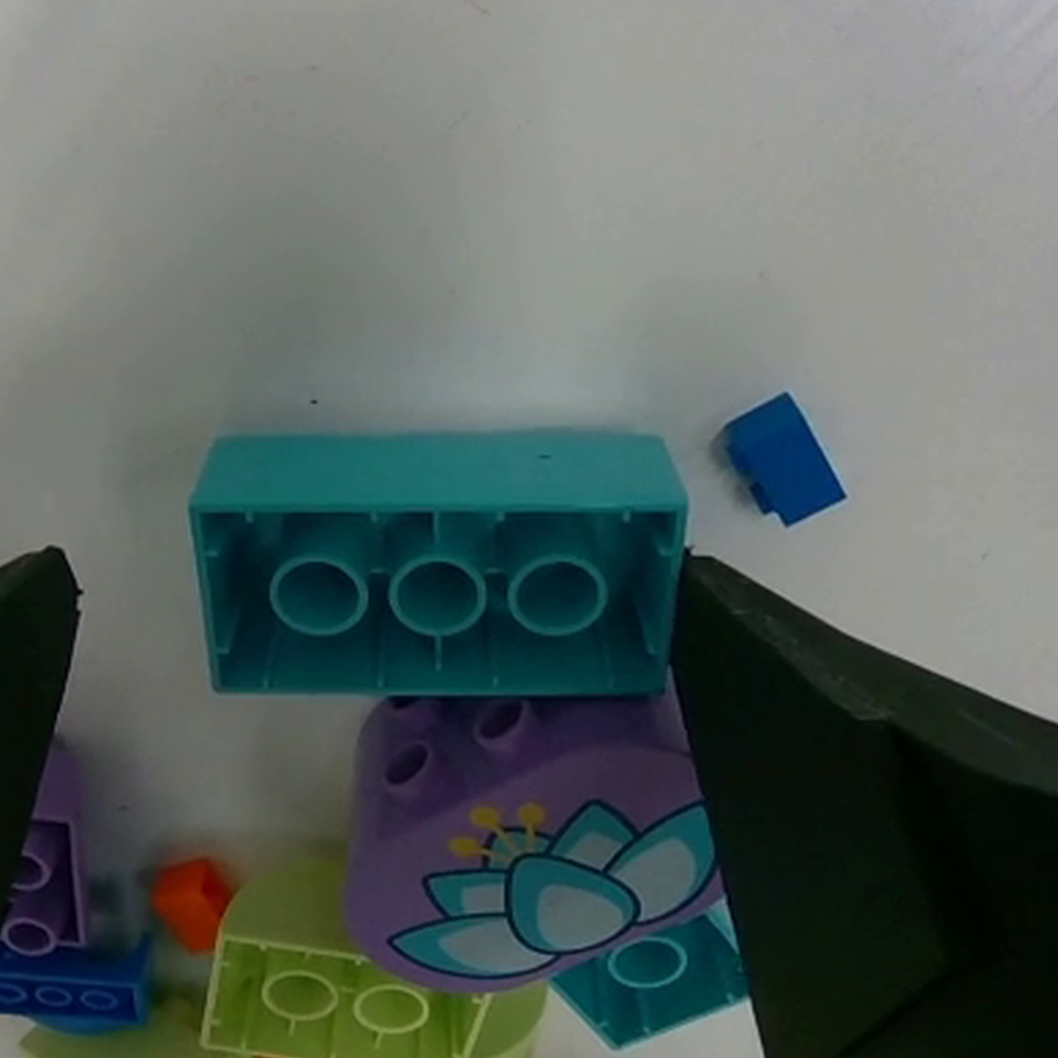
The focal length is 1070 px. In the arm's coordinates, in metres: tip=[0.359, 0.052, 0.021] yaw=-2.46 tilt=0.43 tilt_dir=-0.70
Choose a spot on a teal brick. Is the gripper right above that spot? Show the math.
Teal brick: pixel (437, 601)
Going straight down, the gripper lands at: (365, 581)
Gap right in the image ≈ 0.011 m
Gap up in the image ≈ 0.000 m
Image right, in the arm's axes = (cos(yaw), sin(yaw)) = (cos(-2.46), sin(-2.46)) = (-0.777, -0.630)
Image up, in the arm's axes = (-sin(yaw), cos(yaw)) = (0.630, -0.777)
Move = gap right · image right + gap up · image up = 0.011 · (-0.777, -0.630) + 0.000 · (0.630, -0.777) = (-0.009, -0.007) m
New position = tip + move = (0.359, 0.052) + (-0.009, -0.007) = (0.350, 0.045) m
Distance to move = √((-0.009)² + (-0.007)²) = 0.011 m
Lined up (within 0.02 m)? 0.011 < 0.02, so yes
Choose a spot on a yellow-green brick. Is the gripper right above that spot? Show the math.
Yellow-green brick: pixel (353, 1004)
Going straight down, the gripper lands at: (365, 581)
Gap right in the image ≈ -0.004 m
Gap up in the image ≈ -0.089 m
Image right, in the arm's axes = (cos(yaw), sin(yaw)) = (cos(-2.46), sin(-2.46)) = (-0.777, -0.630)
Image up, in the arm's axes = (-sin(yaw), cos(yaw)) = (0.630, -0.777)
Move = gap right · image right + gap up · image up = -0.004 · (-0.777, -0.630) + (-0.089) · (0.630, -0.777) = (-0.053, 0.072) m
New position = tip + move = (0.359, 0.052) + (-0.053, 0.072) = (0.306, 0.124) m
Distance to move = √((-0.053)² + 0.072²) = 0.089 m
Lined up (within 0.02 m)? 0.089 ≥ 0.02, so no
